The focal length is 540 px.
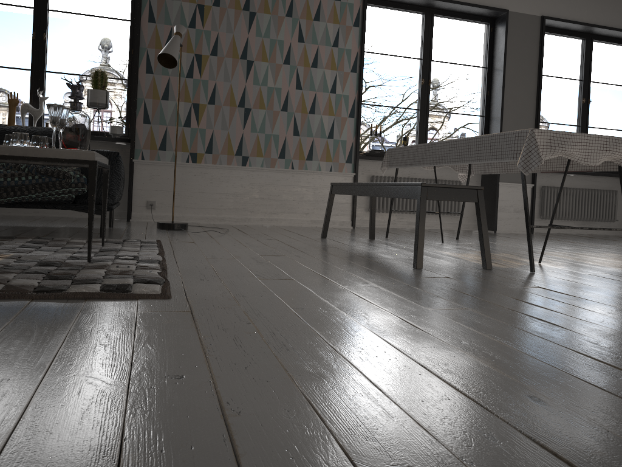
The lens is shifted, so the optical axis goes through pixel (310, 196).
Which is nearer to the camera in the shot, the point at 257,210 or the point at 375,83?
the point at 257,210

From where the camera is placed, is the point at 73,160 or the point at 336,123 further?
the point at 336,123

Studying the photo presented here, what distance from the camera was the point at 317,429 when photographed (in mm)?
864

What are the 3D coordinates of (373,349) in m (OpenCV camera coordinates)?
(0.16, 0.38, 1.33)

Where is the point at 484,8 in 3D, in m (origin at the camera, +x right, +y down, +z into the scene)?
(2.00, -2.18, 6.21)

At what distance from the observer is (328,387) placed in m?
1.06

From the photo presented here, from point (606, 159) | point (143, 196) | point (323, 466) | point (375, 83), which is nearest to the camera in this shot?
point (323, 466)

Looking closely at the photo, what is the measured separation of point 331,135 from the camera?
5760 mm

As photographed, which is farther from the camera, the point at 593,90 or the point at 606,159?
the point at 593,90

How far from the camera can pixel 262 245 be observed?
3590mm

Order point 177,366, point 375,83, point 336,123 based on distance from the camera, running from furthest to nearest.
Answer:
point 375,83 > point 336,123 > point 177,366

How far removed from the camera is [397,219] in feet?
20.7

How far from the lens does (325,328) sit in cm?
151

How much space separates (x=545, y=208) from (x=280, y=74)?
3767 mm

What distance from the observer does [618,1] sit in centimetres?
680

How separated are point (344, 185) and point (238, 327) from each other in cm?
269

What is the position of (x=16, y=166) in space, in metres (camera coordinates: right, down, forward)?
(-1.91, -0.20, 3.49)

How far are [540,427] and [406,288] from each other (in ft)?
4.29

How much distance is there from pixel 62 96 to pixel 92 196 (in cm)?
3467

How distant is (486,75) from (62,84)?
32411mm

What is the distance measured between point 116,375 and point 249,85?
4.69 metres

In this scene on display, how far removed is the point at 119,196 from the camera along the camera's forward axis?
3.90 metres

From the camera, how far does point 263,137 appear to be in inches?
218
